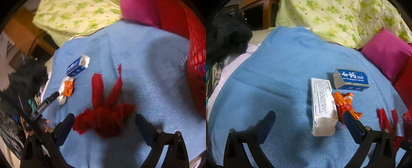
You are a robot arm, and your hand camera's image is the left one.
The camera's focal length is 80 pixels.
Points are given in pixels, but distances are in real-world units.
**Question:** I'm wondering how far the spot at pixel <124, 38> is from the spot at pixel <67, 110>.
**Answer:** 32.0 centimeters

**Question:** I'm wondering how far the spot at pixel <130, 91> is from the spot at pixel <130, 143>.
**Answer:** 9.5 centimeters

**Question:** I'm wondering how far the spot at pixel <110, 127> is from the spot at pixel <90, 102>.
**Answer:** 8.6 centimeters

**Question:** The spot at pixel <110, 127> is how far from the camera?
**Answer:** 11.9 centimeters

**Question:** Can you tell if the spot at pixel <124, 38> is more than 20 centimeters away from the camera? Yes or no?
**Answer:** yes

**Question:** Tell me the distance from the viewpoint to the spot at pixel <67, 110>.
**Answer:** 22.9 centimeters

